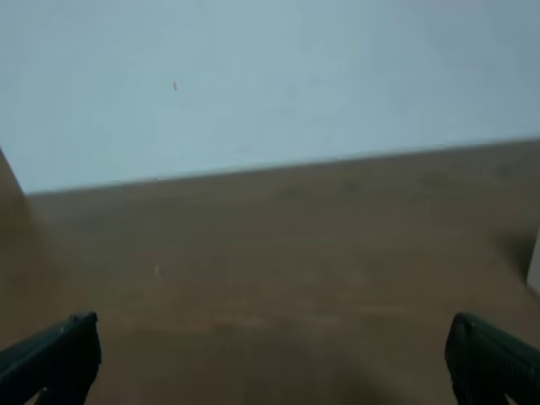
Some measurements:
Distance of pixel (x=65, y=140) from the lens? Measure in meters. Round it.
That's 0.62m.
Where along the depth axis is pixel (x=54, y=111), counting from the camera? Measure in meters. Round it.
0.59m.
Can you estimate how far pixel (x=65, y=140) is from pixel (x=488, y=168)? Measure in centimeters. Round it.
Roughly 67cm.
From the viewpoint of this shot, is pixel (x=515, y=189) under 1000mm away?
yes
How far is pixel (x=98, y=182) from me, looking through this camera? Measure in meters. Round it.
0.66m from the camera.
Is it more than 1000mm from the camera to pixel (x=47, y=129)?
no
